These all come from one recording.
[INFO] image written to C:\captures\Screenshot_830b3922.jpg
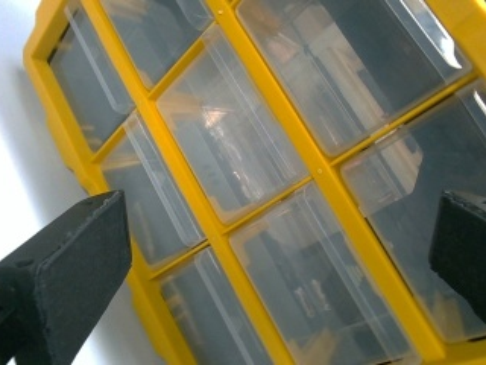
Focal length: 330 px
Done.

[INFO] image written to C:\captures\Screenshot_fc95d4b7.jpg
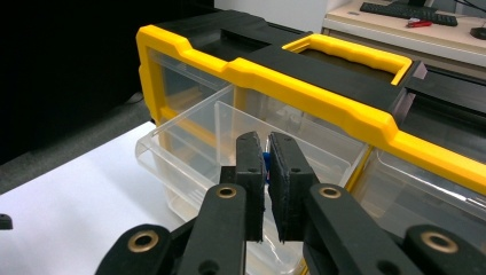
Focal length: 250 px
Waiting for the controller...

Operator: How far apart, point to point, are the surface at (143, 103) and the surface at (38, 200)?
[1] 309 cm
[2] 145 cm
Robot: [2] 145 cm
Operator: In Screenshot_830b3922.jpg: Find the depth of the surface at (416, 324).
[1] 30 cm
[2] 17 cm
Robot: [2] 17 cm
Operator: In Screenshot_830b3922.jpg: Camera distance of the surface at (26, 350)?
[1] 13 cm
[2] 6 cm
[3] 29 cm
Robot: [2] 6 cm
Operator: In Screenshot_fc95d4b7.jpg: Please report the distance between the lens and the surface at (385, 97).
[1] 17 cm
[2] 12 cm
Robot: [1] 17 cm
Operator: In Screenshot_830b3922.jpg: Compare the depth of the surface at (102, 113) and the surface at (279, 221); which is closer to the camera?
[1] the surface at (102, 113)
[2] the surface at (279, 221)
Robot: [2] the surface at (279, 221)
